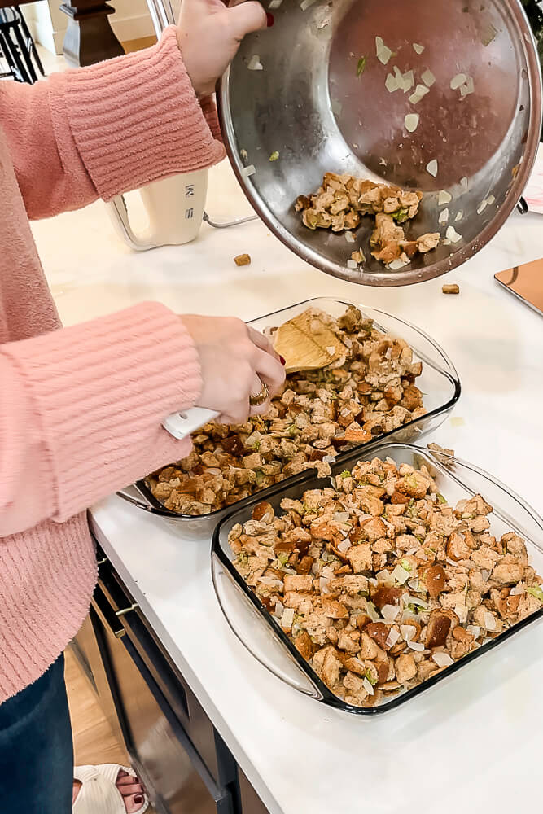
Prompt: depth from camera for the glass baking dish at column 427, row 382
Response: 1.243 meters

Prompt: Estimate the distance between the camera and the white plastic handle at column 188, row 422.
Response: 0.985 meters

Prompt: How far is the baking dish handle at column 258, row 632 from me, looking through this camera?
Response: 1.007 meters

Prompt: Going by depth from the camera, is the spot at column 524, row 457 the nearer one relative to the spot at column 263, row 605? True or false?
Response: False

